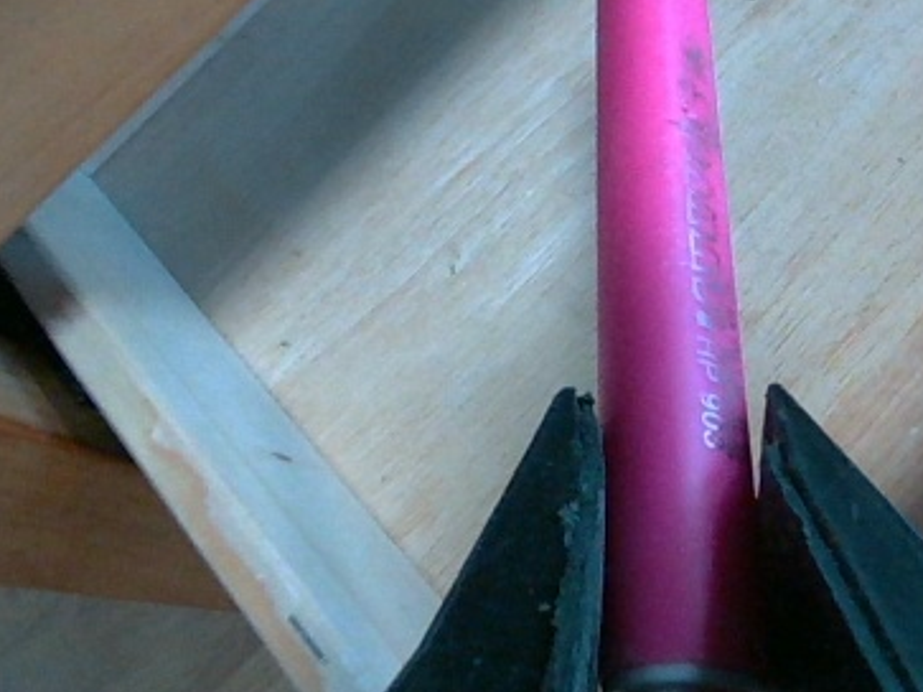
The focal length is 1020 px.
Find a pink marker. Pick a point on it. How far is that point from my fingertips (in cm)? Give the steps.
Where the fingertips would meet: at (652, 450), depth ≈ 10.2 cm
Pink marker: at (680, 596), depth ≈ 8.6 cm
Ahead = object depth − fingertip depth = 8.6 − 10.2 = -1.6 cm
Right of the fingertips ≈ 0.1 cm
Down from the fingertips ≈ 0.9 cm
Straight-line distance = √(ahead² + right² + down²) = √((-1.6)² + 0.1² + 0.9²) = 1.8 cm
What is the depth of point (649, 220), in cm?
11.3
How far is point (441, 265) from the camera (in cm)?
26.9
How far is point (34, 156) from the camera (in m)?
0.16
